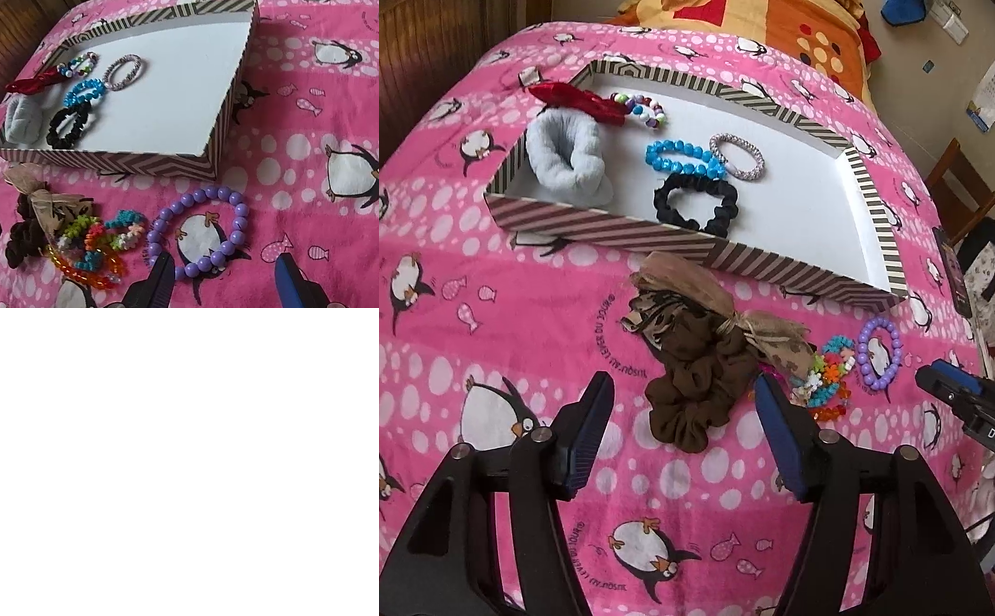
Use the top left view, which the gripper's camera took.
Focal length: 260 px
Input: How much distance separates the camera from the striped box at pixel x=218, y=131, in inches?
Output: 7 in
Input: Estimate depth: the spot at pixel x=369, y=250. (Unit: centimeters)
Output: 12 cm
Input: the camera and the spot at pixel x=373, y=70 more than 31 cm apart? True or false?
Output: False
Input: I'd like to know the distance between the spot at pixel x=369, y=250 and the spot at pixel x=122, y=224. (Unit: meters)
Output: 0.18 m
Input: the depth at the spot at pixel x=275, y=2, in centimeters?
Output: 30 cm
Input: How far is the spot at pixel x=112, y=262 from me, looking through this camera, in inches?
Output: 7 in
